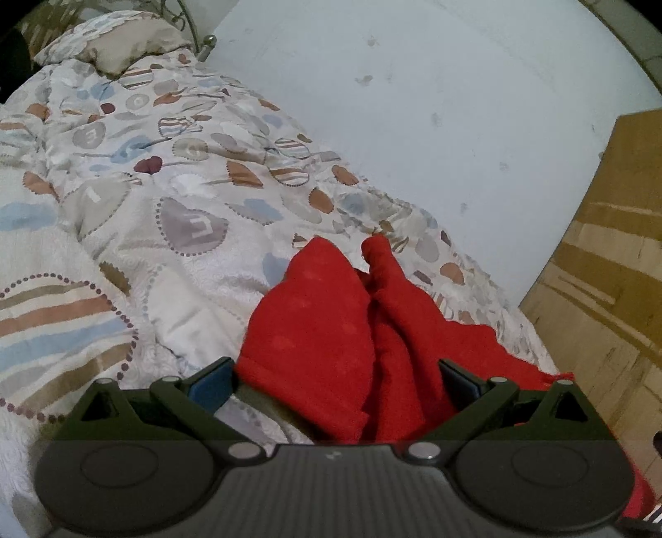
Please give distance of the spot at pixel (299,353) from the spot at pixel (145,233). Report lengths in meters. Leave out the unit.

0.122

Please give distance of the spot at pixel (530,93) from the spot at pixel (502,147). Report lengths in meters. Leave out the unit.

0.420

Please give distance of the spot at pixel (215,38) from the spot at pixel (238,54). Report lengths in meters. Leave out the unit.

0.205

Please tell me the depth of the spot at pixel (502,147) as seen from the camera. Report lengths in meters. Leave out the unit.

1.318

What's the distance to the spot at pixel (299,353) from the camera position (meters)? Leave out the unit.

0.145

